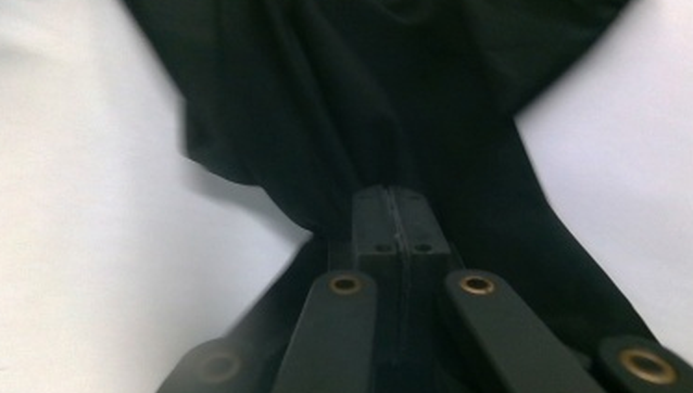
Prompt: What depth does the camera see the point at (358, 38) at in mm? Roughly is fine.
Response: 173 millimeters

Prompt: the camera and the point at (634, 241) more than 60 millimeters apart? Reply YES or NO.
Response: YES

Prompt: Does the point at (692, 54) lie farther from the camera than the point at (597, 128)? Reply YES or NO.
Response: YES

Prompt: What's the range from the camera to the point at (195, 186) in mm? Roughly is fine.
Response: 155 millimeters

Prompt: Along the viewing direction, how far away is the point at (182, 115) in mm? Roughly is fine.
Response: 172 millimeters

Prompt: From the camera's point of view, is the point at (191, 62) more than 240 millimeters away? Reply YES or NO.
Response: NO

Prompt: Determine the distance from the point at (597, 128) to the point at (182, 115). In mm, please. Roughly is fine.
Response: 176 millimeters

